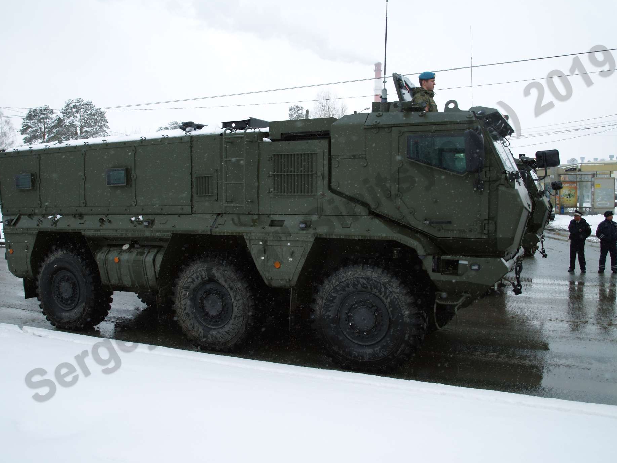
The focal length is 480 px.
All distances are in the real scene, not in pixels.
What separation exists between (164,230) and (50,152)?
2459mm

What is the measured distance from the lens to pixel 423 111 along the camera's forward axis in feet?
16.5

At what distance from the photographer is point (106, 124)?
38901mm

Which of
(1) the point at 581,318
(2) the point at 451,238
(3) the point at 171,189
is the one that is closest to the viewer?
(2) the point at 451,238

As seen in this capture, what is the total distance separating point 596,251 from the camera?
626 inches

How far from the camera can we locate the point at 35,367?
4.40 meters

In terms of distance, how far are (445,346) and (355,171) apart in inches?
105

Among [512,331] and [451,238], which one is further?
[512,331]

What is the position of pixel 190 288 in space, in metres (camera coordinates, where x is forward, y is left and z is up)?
(5.97, 1.45, -0.70)

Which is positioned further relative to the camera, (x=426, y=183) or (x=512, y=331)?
(x=512, y=331)

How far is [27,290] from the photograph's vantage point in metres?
7.73

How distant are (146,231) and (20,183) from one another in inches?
102

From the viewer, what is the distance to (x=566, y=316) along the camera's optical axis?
7.55 m

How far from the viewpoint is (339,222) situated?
5.24 m

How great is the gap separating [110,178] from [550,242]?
670 inches

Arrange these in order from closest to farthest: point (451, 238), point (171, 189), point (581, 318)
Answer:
point (451, 238) → point (171, 189) → point (581, 318)

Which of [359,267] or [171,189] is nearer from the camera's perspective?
[359,267]

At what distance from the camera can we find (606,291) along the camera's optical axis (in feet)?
31.1

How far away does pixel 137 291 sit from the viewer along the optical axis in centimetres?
673

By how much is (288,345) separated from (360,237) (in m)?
2.00

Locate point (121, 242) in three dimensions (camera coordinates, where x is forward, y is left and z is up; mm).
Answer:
(6760, 2597, -157)

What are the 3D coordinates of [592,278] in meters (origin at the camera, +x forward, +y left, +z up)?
(11.08, -6.66, -1.09)

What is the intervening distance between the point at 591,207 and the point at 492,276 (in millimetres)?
27138
